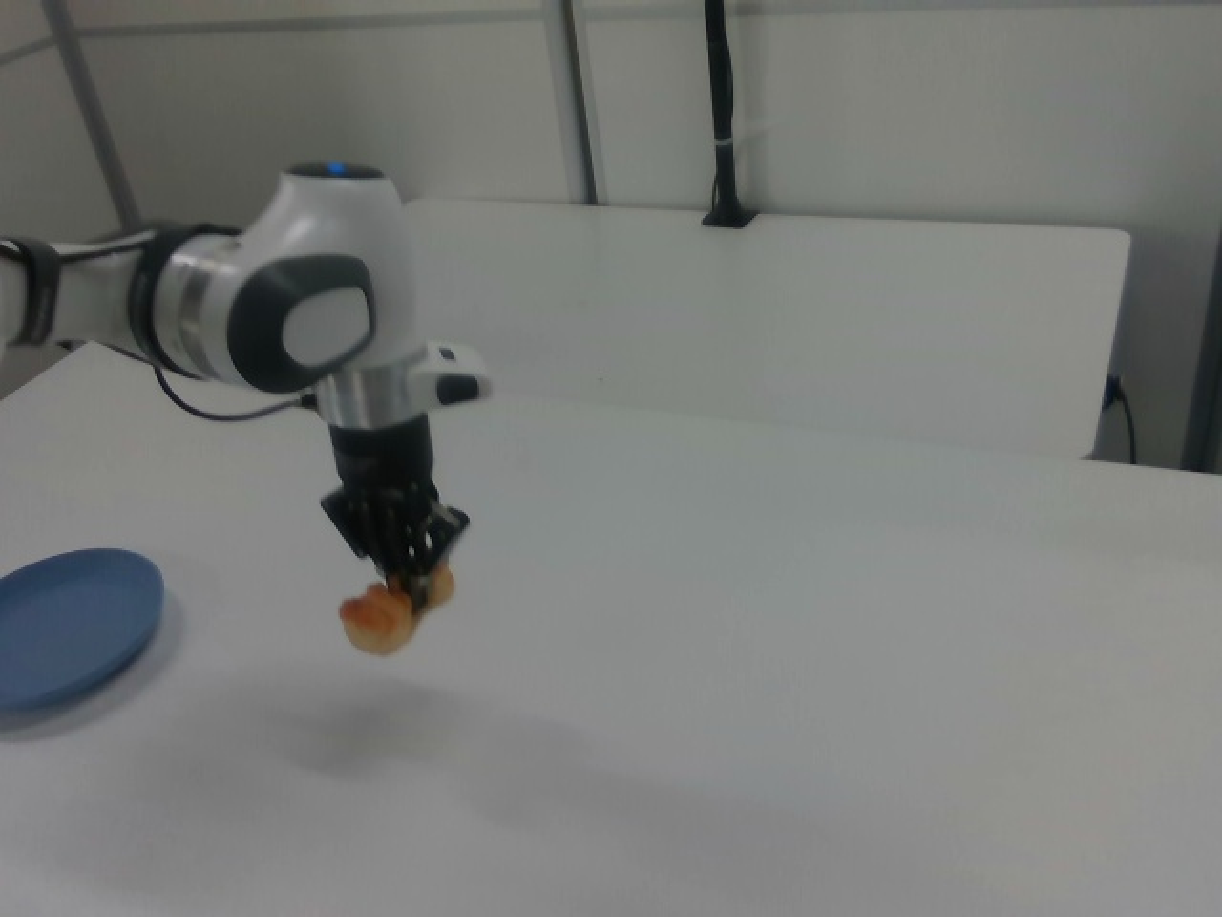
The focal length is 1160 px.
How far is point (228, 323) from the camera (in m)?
0.714
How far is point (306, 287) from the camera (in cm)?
73.0
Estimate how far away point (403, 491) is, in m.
0.889
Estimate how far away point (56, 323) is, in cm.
72.4
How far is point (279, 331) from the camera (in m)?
0.721
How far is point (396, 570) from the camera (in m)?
0.946
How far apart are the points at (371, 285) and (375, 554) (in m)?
0.245
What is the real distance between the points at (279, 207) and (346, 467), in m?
0.204
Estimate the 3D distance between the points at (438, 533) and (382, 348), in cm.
15.6
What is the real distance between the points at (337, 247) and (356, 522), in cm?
26.3
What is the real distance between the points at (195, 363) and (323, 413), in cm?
11.5
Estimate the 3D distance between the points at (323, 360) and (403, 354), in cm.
8.9
